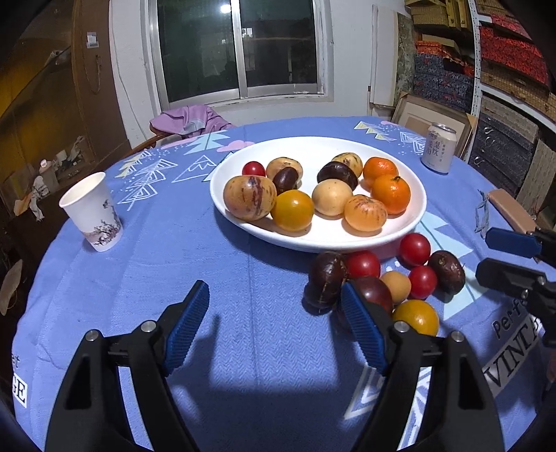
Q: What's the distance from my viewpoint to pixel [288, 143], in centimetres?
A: approximately 32.9 centimetres
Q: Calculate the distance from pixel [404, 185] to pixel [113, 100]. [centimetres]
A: approximately 145.5 centimetres
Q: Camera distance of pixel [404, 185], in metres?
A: approximately 0.190 metres
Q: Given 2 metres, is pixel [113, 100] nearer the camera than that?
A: yes
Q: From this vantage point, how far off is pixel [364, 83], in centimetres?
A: approximately 113.0 centimetres
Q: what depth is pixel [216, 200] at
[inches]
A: approximately 7.8 inches
